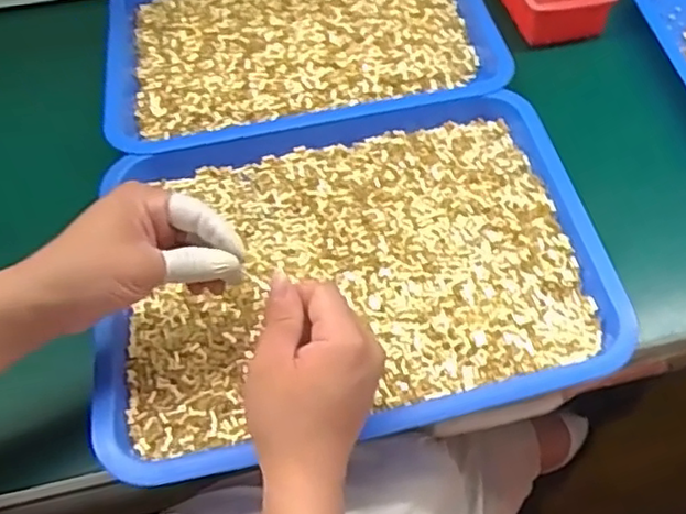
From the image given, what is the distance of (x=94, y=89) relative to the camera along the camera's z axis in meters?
0.914

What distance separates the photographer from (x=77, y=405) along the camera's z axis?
21.24 inches

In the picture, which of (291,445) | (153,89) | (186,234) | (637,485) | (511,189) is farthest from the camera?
(637,485)

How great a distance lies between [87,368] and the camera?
1.826 ft

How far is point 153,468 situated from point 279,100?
35.0 centimetres

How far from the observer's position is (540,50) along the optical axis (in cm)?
73.5

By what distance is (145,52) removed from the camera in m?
0.746

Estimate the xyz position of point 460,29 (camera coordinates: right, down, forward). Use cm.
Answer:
(12.4, -24.0, 74.0)

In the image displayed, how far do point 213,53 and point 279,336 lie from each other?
0.366 m

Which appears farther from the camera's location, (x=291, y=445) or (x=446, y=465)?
(x=446, y=465)

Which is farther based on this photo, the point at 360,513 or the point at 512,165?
the point at 512,165

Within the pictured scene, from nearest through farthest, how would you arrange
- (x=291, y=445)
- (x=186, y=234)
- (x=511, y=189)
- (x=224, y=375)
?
1. (x=291, y=445)
2. (x=186, y=234)
3. (x=224, y=375)
4. (x=511, y=189)

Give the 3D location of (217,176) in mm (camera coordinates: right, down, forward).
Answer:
(-109, -72, 653)

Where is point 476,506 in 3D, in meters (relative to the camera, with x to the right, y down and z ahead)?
(0.106, 0.196, 0.584)

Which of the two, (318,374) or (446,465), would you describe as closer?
(318,374)

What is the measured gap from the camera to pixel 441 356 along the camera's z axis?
1.763ft

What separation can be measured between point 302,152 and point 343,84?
0.291ft

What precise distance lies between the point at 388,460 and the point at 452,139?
286 millimetres

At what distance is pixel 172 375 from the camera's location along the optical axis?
0.542m

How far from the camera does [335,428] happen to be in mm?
430

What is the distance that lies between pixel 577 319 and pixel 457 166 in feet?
0.567

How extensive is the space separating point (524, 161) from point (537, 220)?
6.5 cm

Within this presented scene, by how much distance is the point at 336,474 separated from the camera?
425mm
